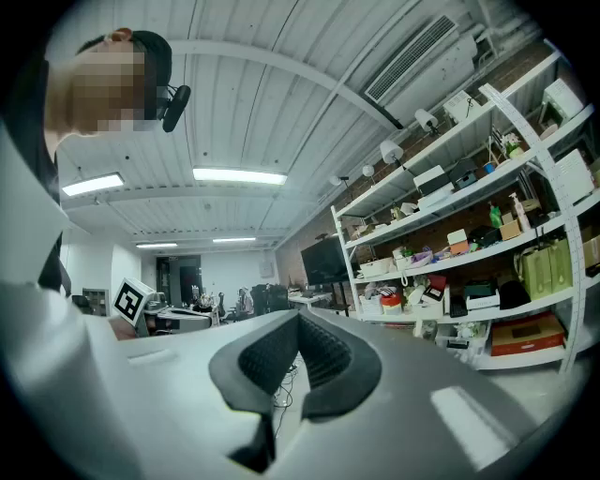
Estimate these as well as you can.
What's the camera-distance offset of the spot at x=309, y=163 beyond the spot at x=403, y=258? A rough figure will do. Tell me briefly. About 1.0 metres further away.
Depth of the spot at x=423, y=285 from the viewer? A rough figure will do. Tell me briefly. It's 1.0 metres away.
Check whether the distance from the camera to the spot at x=377, y=228 is below 2.7 metres. (Y/N) Y
Calculate the distance from the spot at x=377, y=228 to the spot at x=423, y=285. A rough figure will do. Tell me briefly. I get 0.7 metres.
Determine whether the spot at x=380, y=163 or the spot at x=301, y=244 is closer to the camera. Tell me briefly. It looks like the spot at x=380, y=163 is nearer.
Estimate depth: the spot at x=198, y=275. A rough figure will do. Tell me briefly. 4.2 metres, roughly.
Q: distance between the spot at x=198, y=275 and the spot at x=380, y=163? A rough figure will do. Tell me briefly. roughly 5.8 metres
